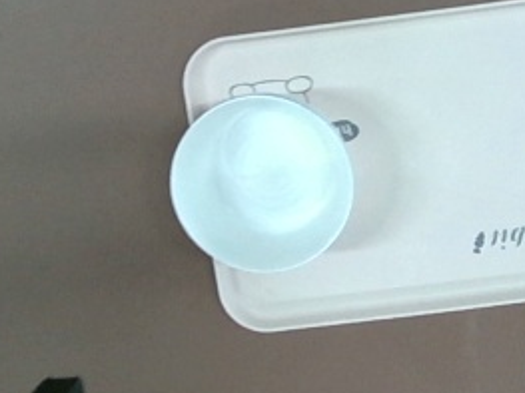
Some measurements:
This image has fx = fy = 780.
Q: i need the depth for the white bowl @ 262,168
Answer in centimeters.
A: approximately 54.2 centimeters
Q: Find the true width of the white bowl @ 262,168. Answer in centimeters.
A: approximately 11.8 centimeters
